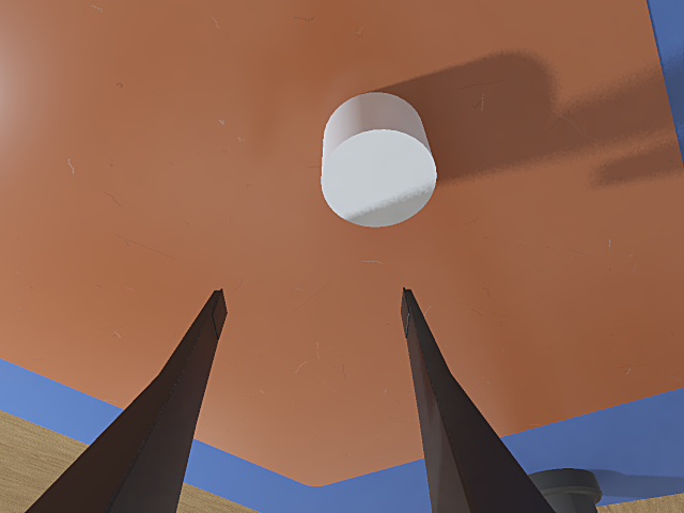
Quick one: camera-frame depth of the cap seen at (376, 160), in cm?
Along the camera's viewing axis, the cap seen at (376, 160) is 15.1 cm out.

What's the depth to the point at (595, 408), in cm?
Looking through the camera, the point at (595, 408) is about 35.2 cm away.

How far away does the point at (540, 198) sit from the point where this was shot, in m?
Seen from the camera, the point at (540, 198) lies at a depth of 0.202 m.

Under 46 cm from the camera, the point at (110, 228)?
yes

